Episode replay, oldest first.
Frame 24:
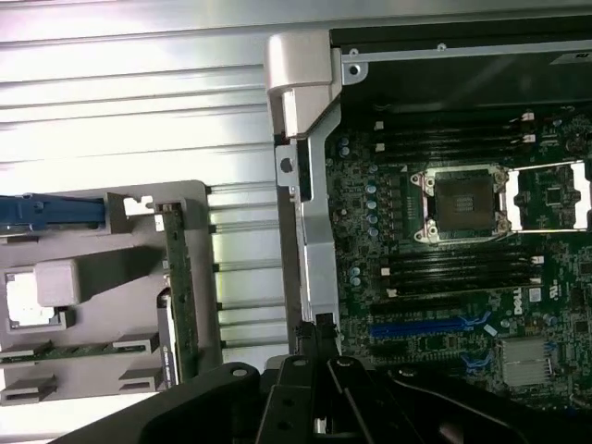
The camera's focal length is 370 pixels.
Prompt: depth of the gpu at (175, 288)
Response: 29.3 centimeters

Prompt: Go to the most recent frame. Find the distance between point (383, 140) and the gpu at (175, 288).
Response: 22.8 centimeters

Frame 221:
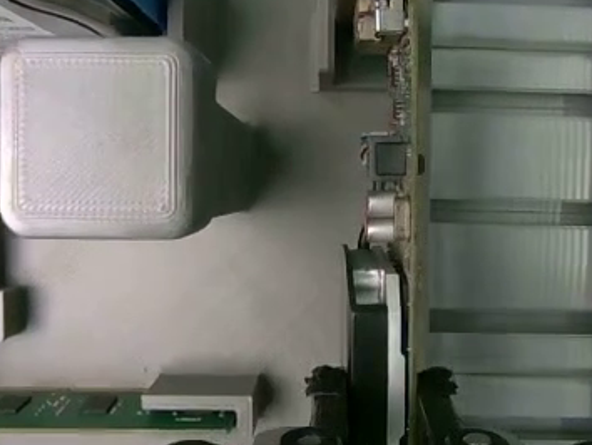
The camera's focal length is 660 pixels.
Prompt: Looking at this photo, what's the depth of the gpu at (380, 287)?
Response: 15.0 centimeters

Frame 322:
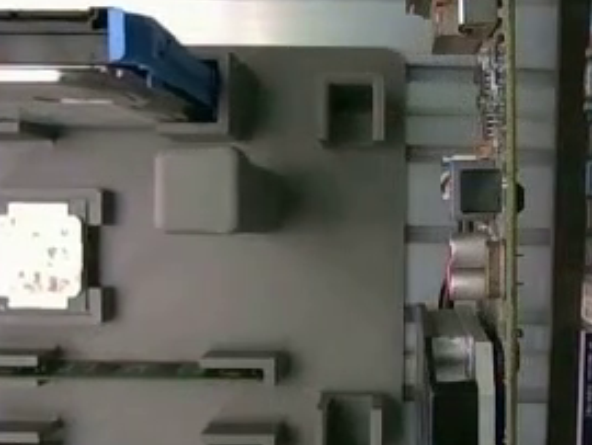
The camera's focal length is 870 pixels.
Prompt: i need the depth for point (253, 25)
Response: 43.6 centimeters

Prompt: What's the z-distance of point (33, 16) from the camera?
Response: 29.0 centimeters

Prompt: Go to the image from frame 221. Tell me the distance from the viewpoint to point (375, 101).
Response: 22.9 centimeters

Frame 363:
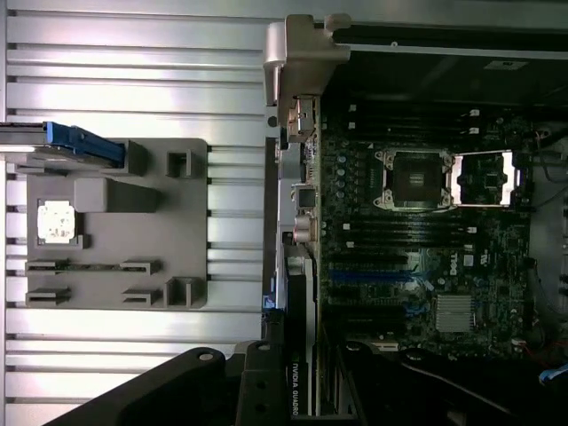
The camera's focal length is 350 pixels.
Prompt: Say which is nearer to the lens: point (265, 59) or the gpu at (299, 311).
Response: the gpu at (299, 311)

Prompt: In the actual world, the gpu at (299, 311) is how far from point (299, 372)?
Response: 2.5 centimeters

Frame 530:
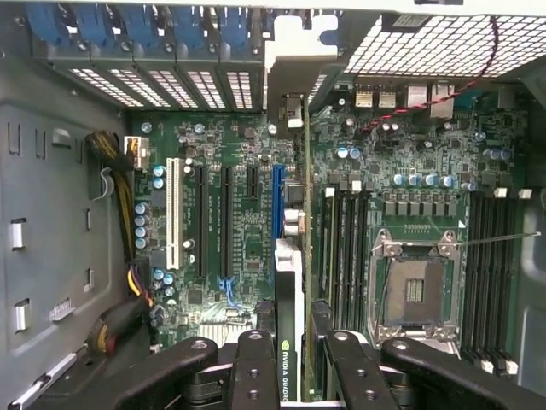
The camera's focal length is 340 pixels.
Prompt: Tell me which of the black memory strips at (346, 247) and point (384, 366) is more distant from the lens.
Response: the black memory strips at (346, 247)

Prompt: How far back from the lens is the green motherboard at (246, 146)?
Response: 27.0 centimeters

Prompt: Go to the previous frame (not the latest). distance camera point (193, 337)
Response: 43.6 centimeters

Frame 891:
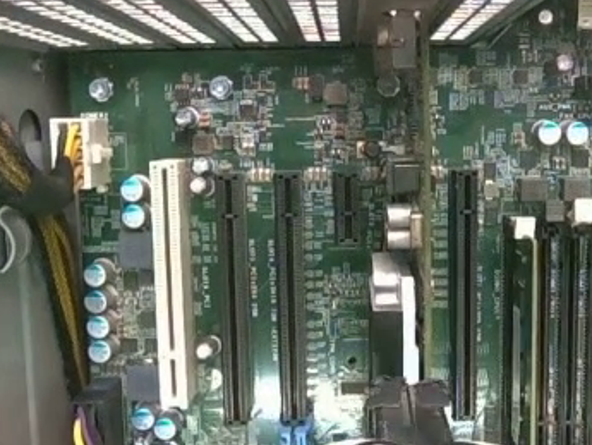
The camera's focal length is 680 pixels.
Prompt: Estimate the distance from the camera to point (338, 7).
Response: 16.2 centimeters

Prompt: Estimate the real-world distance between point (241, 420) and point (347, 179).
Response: 9.6 centimeters

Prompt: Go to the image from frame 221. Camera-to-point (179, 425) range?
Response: 21.2 centimeters

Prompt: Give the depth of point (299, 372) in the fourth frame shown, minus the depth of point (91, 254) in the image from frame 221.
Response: -9.5 centimeters

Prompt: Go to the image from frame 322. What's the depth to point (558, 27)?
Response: 41.4 centimeters

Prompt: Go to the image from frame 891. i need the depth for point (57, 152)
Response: 21.4 centimeters

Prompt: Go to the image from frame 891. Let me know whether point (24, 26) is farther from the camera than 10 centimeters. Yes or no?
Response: yes

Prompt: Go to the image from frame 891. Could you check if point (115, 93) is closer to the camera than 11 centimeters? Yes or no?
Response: no

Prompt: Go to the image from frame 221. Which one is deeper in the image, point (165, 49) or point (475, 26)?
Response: point (475, 26)

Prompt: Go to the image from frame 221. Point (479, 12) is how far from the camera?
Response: 23.0 centimeters

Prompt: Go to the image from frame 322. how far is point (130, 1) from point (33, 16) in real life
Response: 16.1 centimeters

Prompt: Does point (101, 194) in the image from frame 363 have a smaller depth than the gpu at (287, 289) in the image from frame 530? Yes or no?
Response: no

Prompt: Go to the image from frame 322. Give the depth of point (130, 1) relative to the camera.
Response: 44.5 centimeters

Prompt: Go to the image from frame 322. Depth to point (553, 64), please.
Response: 41.5 centimeters

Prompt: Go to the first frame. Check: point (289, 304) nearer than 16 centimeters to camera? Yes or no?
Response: no

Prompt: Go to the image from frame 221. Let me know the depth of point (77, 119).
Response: 9.3 centimeters

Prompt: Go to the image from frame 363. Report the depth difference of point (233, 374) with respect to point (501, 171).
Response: -28.7 centimeters

